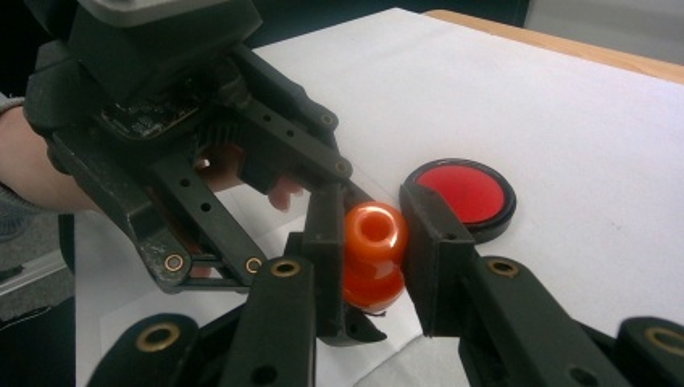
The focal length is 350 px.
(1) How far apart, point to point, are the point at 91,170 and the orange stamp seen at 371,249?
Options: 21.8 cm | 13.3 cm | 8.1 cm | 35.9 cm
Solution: 8.1 cm
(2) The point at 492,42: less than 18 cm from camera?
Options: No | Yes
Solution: No
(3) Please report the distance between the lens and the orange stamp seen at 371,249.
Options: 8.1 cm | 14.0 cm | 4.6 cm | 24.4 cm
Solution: 8.1 cm
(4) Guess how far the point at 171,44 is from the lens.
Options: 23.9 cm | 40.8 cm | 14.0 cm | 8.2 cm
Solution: 8.2 cm
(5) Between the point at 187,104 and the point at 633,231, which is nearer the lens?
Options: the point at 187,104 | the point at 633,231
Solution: the point at 187,104
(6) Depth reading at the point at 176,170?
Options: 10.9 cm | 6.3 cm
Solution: 10.9 cm
